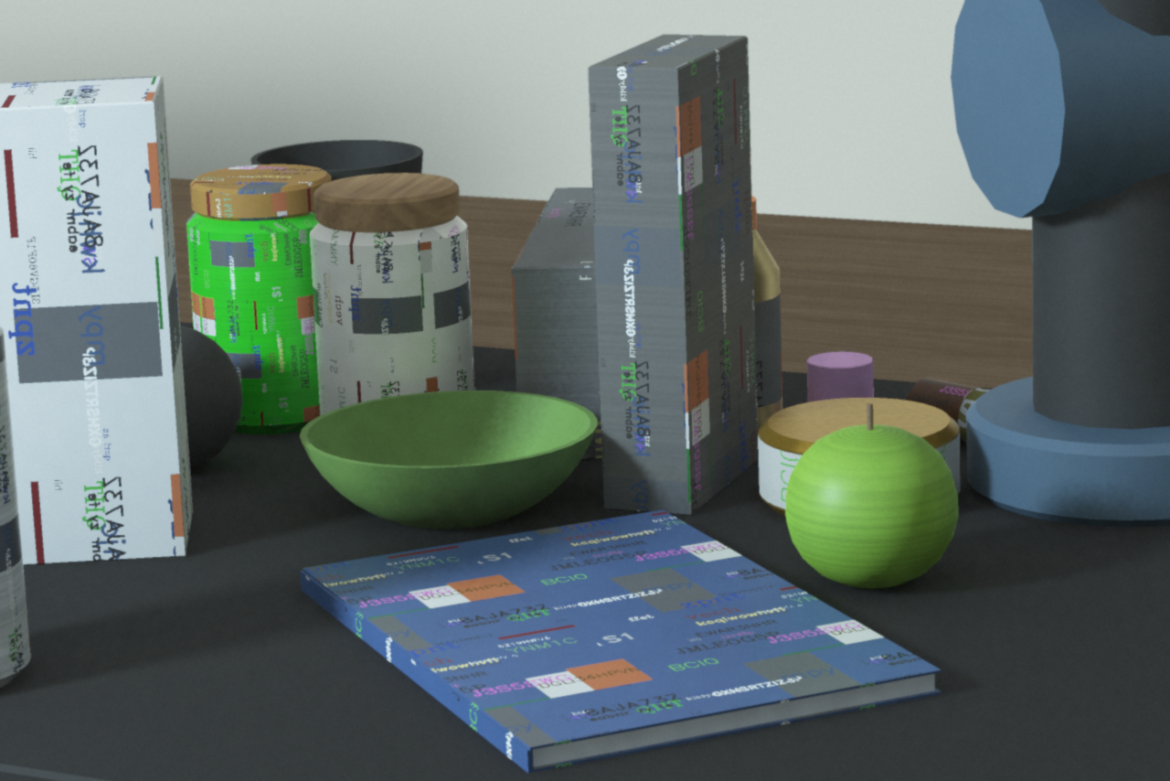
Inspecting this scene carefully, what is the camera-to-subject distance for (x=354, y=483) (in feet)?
4.582

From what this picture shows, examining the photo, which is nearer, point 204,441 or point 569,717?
point 569,717

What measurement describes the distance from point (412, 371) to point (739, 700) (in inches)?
14.73

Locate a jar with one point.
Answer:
[259, 286]

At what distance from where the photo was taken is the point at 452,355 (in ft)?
4.960

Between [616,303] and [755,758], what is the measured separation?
12.48 inches

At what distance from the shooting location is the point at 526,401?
148.5 cm

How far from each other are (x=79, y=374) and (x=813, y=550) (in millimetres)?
309

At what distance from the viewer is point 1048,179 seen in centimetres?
135.8

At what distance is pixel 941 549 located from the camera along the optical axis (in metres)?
1.303

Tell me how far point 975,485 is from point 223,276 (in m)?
0.368

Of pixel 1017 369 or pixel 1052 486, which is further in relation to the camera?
pixel 1017 369

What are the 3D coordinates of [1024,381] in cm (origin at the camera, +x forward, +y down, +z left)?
(148.1, -0.4, -19.3)

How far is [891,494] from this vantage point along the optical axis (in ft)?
4.217

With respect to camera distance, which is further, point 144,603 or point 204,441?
point 204,441

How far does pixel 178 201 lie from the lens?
6.694 metres

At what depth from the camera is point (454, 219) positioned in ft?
4.966

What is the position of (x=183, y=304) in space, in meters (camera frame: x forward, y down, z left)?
(5.785, -0.147, 0.689)
